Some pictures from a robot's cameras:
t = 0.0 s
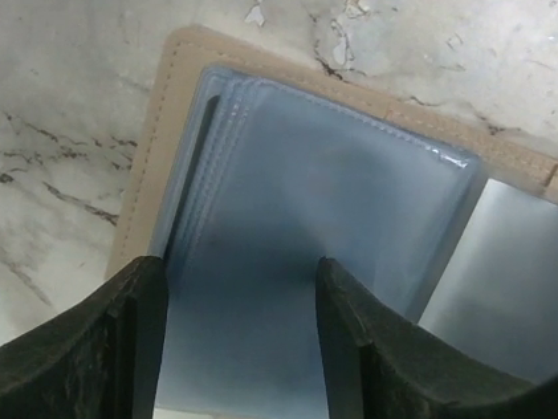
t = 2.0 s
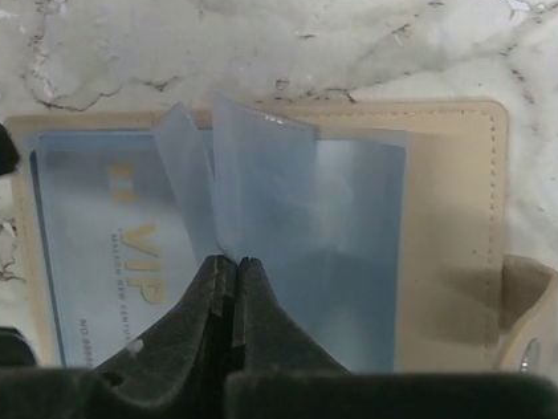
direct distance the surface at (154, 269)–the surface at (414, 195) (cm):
9.1
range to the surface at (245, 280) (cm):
12.1
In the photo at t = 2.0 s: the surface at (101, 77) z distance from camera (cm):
18.2
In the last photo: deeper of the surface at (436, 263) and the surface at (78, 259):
surface at (78, 259)
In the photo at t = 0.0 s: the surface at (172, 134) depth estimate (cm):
15.6
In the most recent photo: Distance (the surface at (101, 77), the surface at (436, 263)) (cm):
11.8
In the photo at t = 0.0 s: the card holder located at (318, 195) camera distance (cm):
14.8
